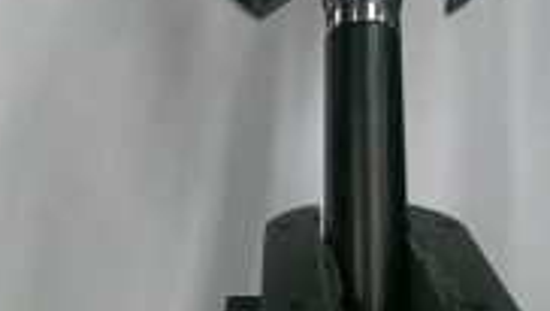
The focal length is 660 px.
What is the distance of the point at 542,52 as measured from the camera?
0.193 meters

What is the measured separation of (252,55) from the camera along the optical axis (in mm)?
199

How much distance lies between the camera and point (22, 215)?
0.604ft

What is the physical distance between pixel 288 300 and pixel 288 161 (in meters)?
0.106

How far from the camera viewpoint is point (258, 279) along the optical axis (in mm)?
171

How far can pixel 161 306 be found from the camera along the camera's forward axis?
0.560ft

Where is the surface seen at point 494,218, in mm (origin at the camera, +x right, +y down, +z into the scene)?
(59, 17, 174)

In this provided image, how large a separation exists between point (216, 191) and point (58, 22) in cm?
7.6

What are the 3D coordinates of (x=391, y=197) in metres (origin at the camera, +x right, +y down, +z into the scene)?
(0.017, 0.006, 0.095)

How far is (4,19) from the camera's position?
211 mm

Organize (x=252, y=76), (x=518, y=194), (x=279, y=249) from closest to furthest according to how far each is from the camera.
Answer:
(x=279, y=249) < (x=518, y=194) < (x=252, y=76)

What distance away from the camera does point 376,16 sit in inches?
4.01

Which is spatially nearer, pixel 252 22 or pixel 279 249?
pixel 279 249

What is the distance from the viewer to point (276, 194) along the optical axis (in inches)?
7.13

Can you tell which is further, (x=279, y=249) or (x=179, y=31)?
(x=179, y=31)

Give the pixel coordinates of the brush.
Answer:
(364, 161)

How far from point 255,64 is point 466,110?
63 millimetres

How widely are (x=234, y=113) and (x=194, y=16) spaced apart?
36 millimetres
